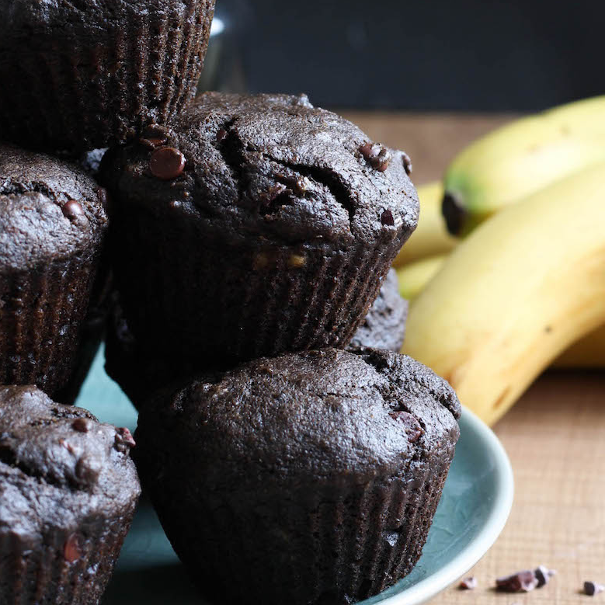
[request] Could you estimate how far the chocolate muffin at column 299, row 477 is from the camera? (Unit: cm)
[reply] 40.1
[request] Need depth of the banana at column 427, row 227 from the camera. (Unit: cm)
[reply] 61.2
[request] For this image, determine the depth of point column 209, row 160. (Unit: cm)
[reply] 41.8
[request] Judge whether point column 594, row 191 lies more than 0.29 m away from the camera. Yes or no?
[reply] yes
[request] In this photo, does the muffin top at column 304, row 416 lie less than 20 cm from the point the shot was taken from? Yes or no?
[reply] no
